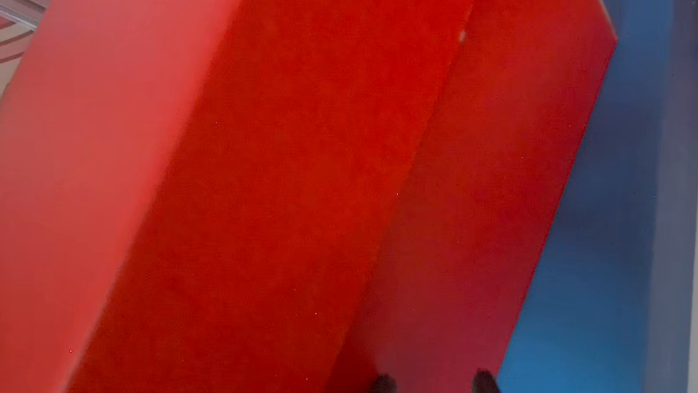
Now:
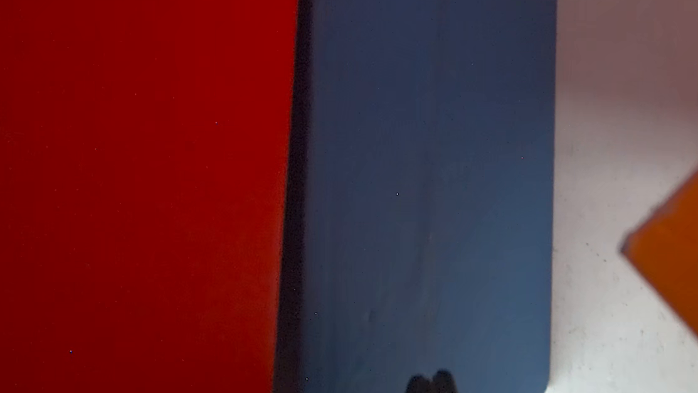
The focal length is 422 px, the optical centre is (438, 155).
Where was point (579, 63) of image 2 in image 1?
out of view
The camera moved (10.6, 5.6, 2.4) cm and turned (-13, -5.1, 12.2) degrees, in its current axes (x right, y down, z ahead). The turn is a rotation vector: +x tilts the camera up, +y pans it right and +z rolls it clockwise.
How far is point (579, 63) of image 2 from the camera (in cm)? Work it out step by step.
In image 1: out of view, so can't triangulate
Depth by eye ≈ 17.8 cm
